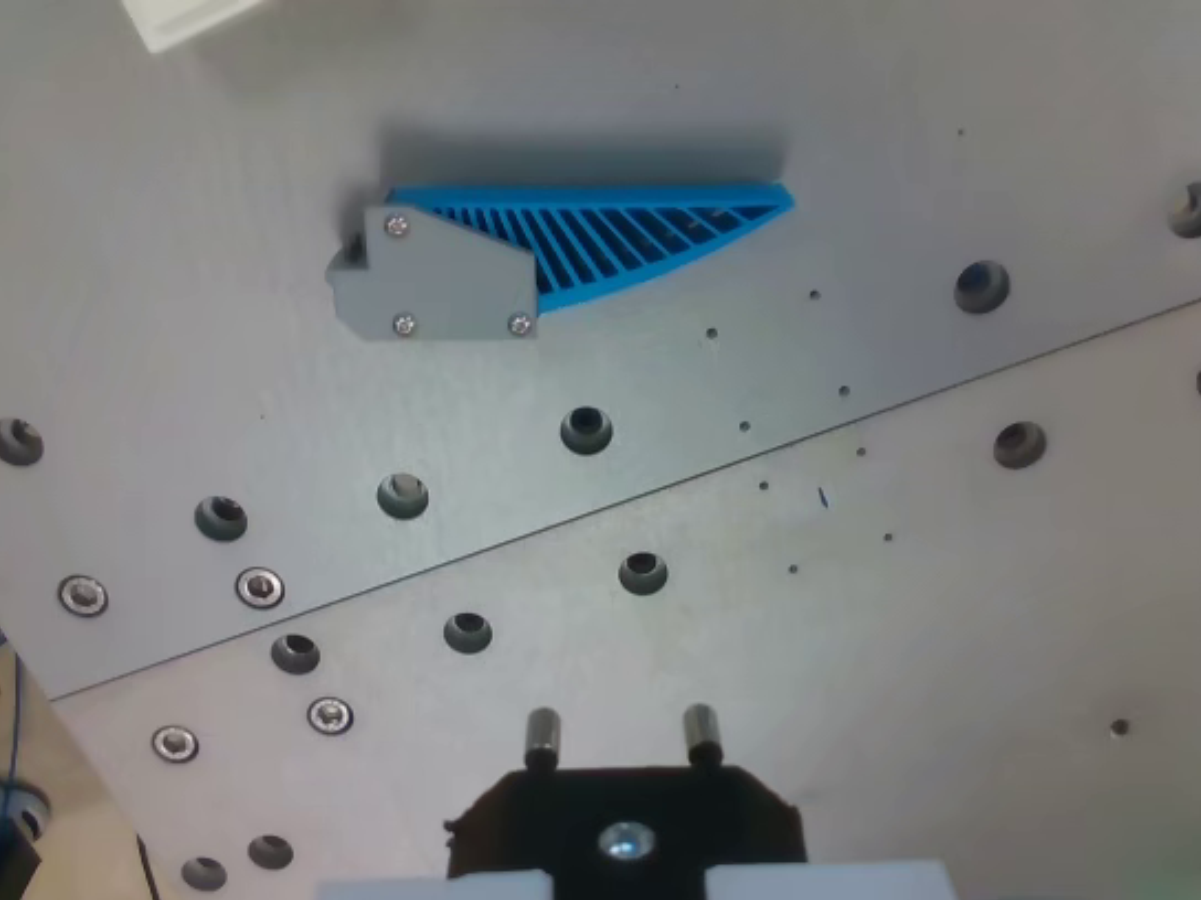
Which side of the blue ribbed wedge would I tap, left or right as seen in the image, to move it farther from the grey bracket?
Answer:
Left.
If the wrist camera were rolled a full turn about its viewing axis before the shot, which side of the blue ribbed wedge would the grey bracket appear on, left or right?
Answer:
Left.
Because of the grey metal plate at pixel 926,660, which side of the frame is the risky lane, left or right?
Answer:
Right.
